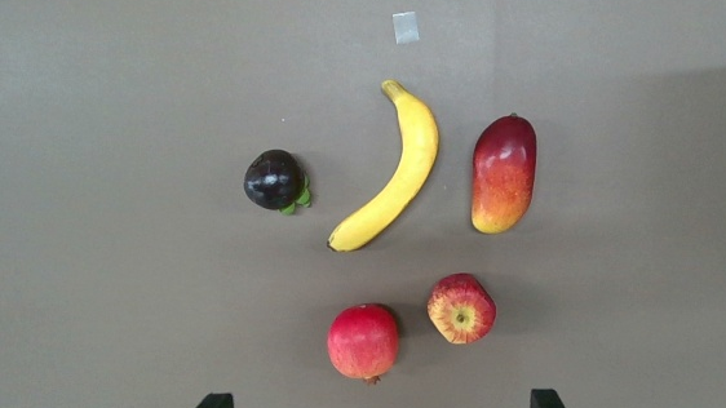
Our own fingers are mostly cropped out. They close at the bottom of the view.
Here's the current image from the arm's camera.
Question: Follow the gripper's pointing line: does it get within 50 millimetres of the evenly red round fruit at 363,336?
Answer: No

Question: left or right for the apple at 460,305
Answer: Right

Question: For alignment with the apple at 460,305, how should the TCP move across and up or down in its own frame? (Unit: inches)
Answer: Right 2.1 inches / down 2.4 inches

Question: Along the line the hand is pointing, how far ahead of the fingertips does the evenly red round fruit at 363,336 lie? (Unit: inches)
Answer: Approx. 13.7 inches

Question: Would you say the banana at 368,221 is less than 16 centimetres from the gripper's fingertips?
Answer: No

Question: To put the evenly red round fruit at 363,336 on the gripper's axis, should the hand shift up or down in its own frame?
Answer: Down

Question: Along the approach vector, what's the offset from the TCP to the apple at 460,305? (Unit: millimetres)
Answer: Approx. 340 millimetres

